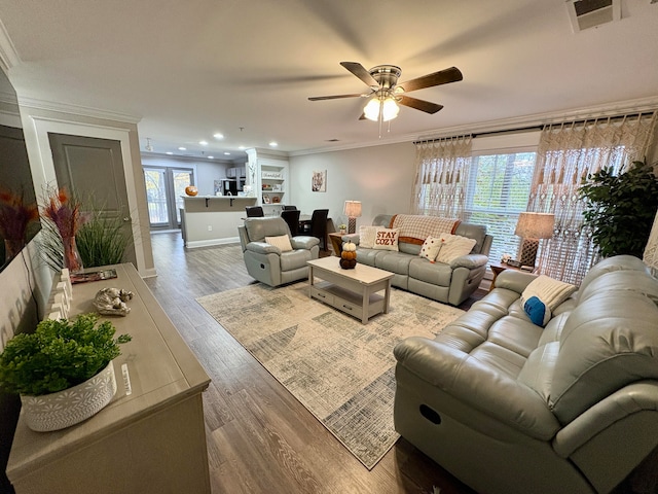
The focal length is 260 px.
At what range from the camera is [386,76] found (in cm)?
197

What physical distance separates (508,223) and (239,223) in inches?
232

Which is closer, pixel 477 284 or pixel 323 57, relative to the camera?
pixel 323 57

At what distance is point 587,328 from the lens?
3.24 ft

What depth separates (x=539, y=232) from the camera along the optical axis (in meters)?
2.83

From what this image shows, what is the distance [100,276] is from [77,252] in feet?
0.88

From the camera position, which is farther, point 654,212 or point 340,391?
point 654,212

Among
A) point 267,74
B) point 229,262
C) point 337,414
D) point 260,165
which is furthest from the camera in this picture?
point 260,165

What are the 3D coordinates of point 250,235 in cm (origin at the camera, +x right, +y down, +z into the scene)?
(-117, -18, 385)

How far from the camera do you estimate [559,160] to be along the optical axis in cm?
311

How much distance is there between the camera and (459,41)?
169 centimetres

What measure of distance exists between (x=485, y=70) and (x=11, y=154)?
3.12 meters

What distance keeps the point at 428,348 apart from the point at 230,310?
2.39 meters

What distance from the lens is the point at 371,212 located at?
211 inches

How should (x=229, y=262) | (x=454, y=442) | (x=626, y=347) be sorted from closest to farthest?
(x=626, y=347)
(x=454, y=442)
(x=229, y=262)

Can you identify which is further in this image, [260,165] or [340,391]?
[260,165]

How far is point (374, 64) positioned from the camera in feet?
6.63

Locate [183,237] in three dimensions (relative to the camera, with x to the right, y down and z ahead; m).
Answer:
(-3.54, -0.24, 6.29)

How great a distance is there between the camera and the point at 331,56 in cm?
190

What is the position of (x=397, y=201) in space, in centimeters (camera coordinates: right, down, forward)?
(129, -86, 488)

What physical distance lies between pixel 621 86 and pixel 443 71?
2083 mm

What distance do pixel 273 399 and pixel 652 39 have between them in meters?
3.34

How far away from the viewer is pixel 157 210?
26.7 feet
